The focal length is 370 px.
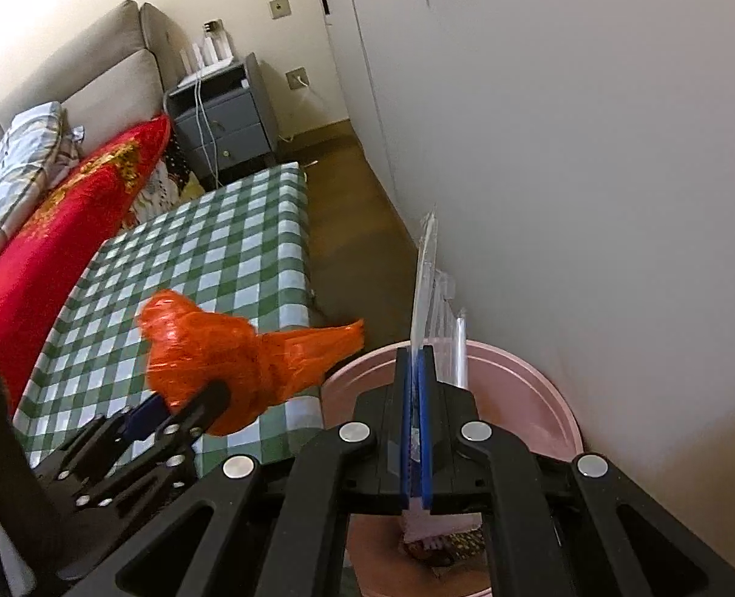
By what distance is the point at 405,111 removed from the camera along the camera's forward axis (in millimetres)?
489

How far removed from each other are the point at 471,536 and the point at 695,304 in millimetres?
362

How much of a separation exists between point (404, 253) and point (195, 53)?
4.213ft

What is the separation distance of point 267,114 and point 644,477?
1.462m

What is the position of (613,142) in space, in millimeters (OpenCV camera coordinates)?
(109, -69, 129)

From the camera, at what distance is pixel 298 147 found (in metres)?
1.588

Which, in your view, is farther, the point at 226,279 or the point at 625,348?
the point at 226,279

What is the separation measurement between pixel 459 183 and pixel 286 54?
139.5cm

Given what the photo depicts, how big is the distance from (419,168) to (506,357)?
0.337m

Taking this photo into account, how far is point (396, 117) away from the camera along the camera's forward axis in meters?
0.574

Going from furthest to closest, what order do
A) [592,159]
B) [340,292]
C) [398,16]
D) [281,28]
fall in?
[281,28]
[340,292]
[398,16]
[592,159]

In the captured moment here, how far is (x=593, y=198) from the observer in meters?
0.161

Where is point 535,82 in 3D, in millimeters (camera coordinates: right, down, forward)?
(91, -121, 167)

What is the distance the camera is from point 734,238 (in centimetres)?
8.0

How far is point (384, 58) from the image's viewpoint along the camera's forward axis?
0.496 m

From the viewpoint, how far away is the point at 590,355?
0.215 meters

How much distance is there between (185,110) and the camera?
114.5 centimetres

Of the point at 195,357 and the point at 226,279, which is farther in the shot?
the point at 226,279

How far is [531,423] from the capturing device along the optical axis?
31.6 centimetres

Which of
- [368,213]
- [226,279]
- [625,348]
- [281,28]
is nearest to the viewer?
[625,348]

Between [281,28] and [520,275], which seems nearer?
[520,275]

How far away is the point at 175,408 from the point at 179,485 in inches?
2.79

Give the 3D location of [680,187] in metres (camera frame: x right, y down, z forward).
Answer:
(0.118, -0.041, 0.099)
